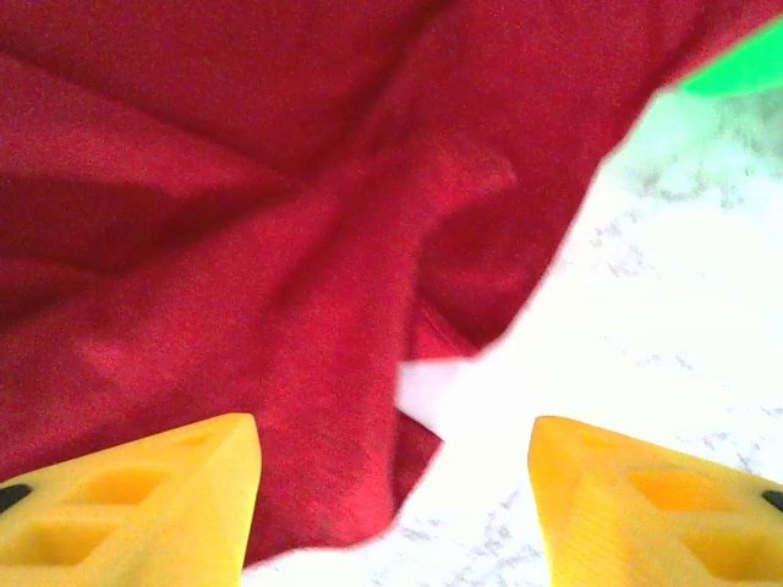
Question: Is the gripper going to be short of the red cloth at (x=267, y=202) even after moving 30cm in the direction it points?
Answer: No.

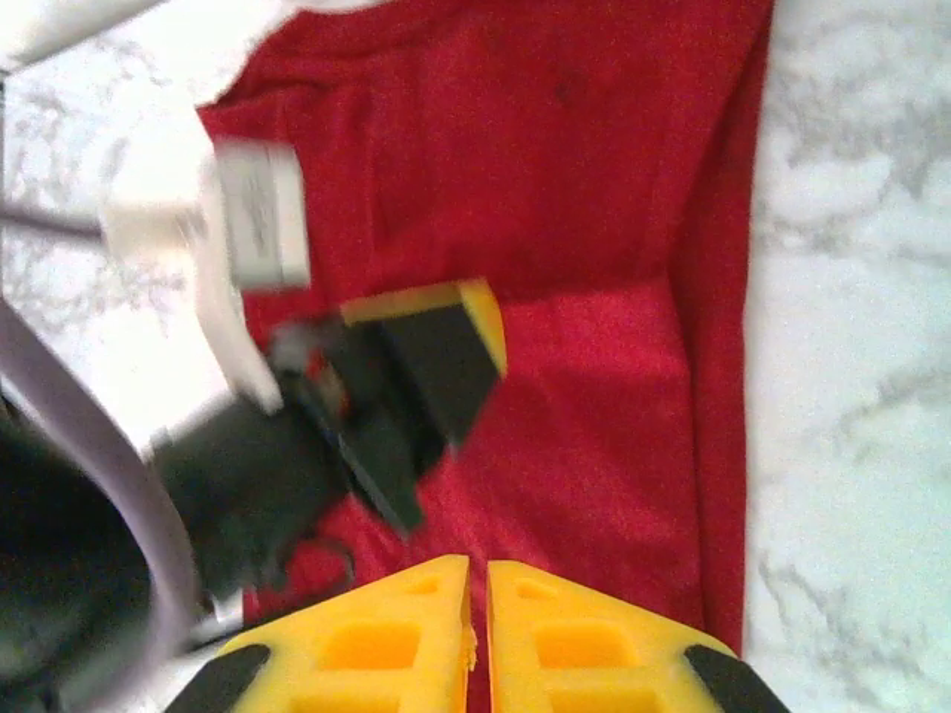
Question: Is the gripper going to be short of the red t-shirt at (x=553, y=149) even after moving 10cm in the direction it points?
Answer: Yes.

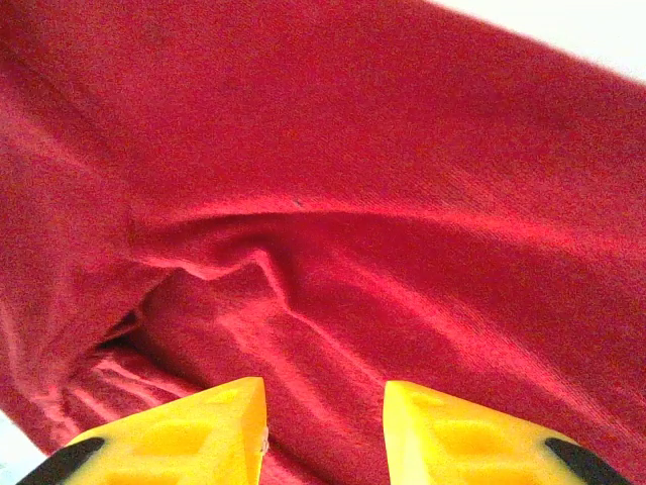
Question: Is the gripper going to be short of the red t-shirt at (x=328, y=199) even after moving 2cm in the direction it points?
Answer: Yes.

